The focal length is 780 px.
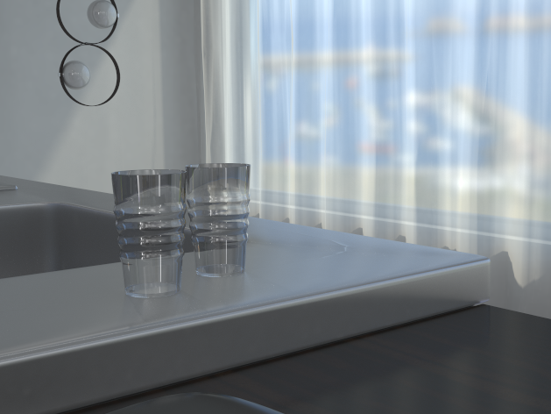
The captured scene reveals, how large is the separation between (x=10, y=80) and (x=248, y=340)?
447 centimetres

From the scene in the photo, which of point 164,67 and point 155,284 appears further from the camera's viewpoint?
point 164,67

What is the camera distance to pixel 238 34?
497cm

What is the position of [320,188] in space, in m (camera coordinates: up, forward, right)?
(0.11, 4.52, 0.26)

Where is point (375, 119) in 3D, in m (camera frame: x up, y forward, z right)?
(0.45, 4.02, 0.52)

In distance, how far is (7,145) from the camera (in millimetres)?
4825

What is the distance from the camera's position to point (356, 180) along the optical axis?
427 centimetres

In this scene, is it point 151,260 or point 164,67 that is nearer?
point 151,260

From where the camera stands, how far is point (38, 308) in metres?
0.72

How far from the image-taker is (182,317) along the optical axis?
68cm

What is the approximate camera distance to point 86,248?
1533 millimetres

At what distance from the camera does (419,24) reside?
373 centimetres

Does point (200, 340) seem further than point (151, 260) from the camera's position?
No

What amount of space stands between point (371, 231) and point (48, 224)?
8.72 feet

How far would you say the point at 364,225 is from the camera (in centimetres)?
420

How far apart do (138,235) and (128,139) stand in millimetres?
4665

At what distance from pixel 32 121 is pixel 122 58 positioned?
737 mm

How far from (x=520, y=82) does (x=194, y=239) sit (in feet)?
9.10

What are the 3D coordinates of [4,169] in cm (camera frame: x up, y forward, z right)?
(23, 483, -164)

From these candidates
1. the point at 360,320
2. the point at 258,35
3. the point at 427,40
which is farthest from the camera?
the point at 258,35

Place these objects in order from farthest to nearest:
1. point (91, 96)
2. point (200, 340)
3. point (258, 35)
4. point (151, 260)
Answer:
point (91, 96), point (258, 35), point (151, 260), point (200, 340)

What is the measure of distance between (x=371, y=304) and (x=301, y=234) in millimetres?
324

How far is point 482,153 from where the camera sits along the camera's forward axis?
11.5ft
